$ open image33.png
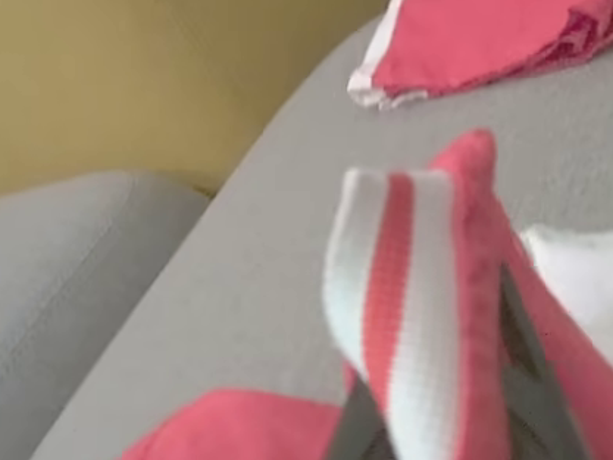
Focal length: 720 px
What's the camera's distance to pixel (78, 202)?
Approximately 62.3 cm.
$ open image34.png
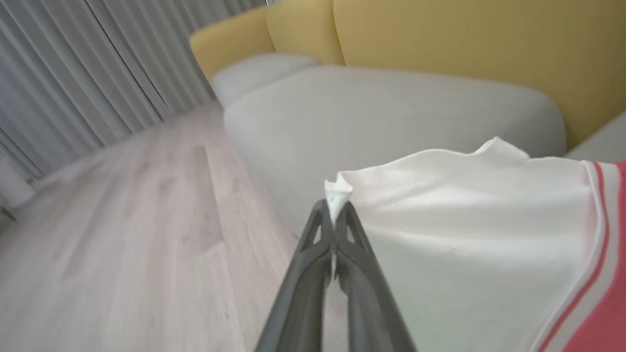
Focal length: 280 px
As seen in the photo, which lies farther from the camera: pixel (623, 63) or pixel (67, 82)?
pixel (67, 82)
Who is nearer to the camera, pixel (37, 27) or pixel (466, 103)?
Pretty sure it's pixel (466, 103).
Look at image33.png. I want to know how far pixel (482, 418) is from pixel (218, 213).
About 35.0 cm.
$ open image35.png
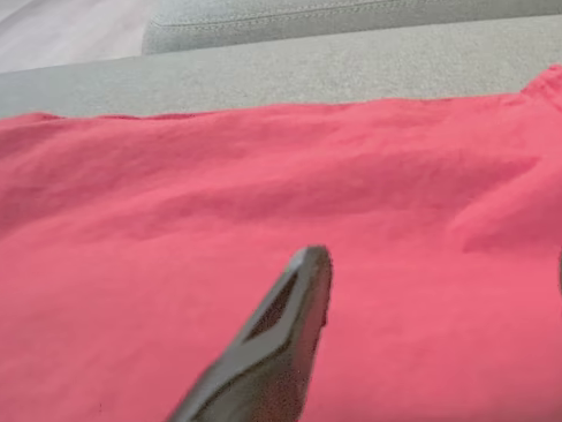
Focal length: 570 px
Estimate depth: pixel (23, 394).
14.5 cm from the camera.
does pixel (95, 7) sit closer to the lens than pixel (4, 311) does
Nope
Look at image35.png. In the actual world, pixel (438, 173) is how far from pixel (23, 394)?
Somewhere around 13.0 cm.
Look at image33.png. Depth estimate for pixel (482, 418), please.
Roughly 6.8 cm from the viewpoint.
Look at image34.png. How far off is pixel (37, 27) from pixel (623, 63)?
They're about 375.8 cm apart.
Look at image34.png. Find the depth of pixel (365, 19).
The camera is 108.7 cm from pixel (365, 19).
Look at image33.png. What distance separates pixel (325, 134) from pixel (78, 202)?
Roughly 29.8 cm.
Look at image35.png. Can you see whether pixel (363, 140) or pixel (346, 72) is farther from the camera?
Looks like pixel (346, 72).
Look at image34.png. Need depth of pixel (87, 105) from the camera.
Around 282.2 cm.
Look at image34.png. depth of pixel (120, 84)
Somewhere near 286.0 cm.
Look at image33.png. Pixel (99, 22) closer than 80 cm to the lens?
Yep
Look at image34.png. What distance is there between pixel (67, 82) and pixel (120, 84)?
Roughly 43.7 cm in a straight line.
